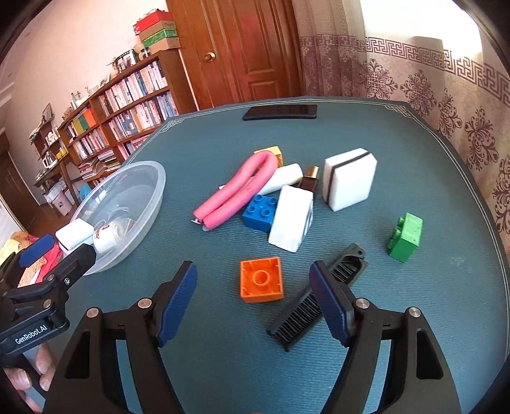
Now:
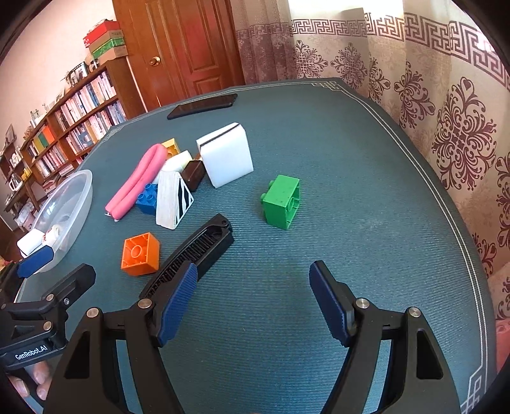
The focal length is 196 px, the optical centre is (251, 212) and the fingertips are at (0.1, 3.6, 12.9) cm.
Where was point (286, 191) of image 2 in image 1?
[416, 230]
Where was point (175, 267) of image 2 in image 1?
[311, 297]
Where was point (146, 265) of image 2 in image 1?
[277, 295]
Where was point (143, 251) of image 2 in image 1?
[273, 279]
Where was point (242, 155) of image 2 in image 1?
[366, 183]
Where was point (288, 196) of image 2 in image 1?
[418, 235]
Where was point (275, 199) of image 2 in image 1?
[410, 237]
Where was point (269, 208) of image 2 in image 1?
[403, 244]
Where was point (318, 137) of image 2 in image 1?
[410, 170]
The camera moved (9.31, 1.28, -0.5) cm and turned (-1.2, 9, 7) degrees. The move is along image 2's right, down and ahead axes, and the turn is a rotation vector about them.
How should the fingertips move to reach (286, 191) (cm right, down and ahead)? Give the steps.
In image 1: (416, 230)
Lens distortion: too large to triangulate
Depth ≈ 14.9 cm
Right of the camera = (x - centre x) · depth / focal length = (286 - 251) · 14.9 / 196 = 2.7 cm
Down from the camera = (y - centre y) · depth / focal length = (191 - 212) · 14.9 / 196 = -1.6 cm
From the fingertips = (right, down, depth) - fingertips = (2.7, -1.6, 14.9) - (0.1, 3.6, 12.9) = (2.6, -5.2, 2.0) cm
Between the fingers? no
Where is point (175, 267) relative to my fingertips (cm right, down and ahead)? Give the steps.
In image 1: (311, 297)
Lens distortion: too large to triangulate
Depth ≈ 14.6 cm
Right of the camera ≈ -6.2 cm
Down from the camera ≈ 4.4 cm
From the fingertips = (right, down, depth) - fingertips = (-6.2, 4.4, 14.6) - (0.1, 3.6, 12.9) = (-6.3, 0.8, 1.7) cm
Between the fingers? no
